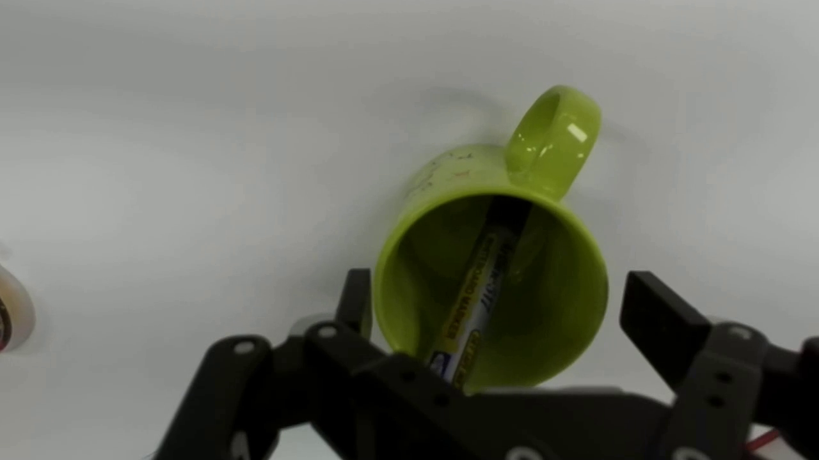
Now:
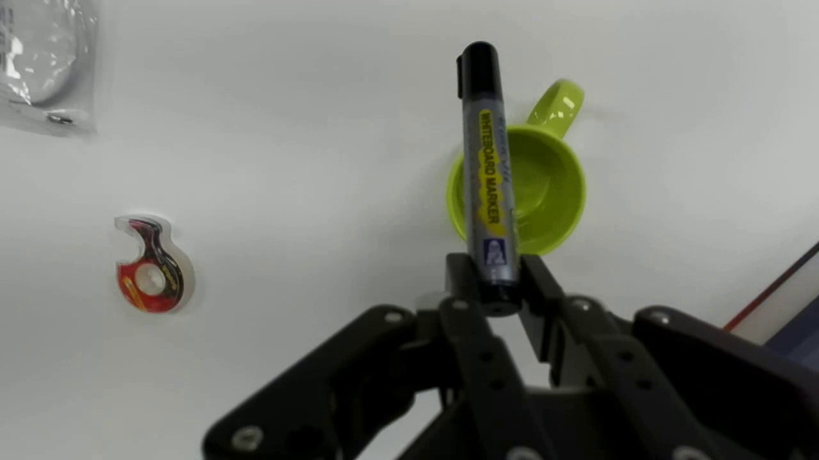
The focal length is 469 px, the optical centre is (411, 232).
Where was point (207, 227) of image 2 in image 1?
[47, 247]
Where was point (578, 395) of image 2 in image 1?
on the gripper
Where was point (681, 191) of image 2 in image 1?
[726, 269]
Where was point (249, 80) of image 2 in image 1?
[95, 38]
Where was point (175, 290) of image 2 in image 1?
[1, 330]
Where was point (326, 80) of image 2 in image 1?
[215, 51]
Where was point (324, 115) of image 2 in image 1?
[213, 105]
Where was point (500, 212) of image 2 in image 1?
moved
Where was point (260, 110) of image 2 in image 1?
[115, 86]
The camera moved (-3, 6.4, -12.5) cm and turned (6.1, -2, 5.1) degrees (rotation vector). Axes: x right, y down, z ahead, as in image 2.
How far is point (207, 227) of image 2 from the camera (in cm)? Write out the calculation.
Match in image 1: (47, 247)
Lens distortion: small
Without the rotation = (47, 247) rotated by (-6.1, 2, -5.1) degrees = (73, 328)
Parallax in x = 73 − 207 = -134 px
Pixels from centre = 73 − 411 = -338 px
Depth = (focal length × move right − pixels from centre × move ahead) / parallax = (469 × (-3) − (-338) × (-12.5)) / (-134) = (-1407 − 4225) / (-134) = -5632 / (-134) = 42.0 cm
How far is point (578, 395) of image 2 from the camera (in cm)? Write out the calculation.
Match in image 1: it moves with the camera, so can't triangulate
Estimated depth ≈ 9.7 cm
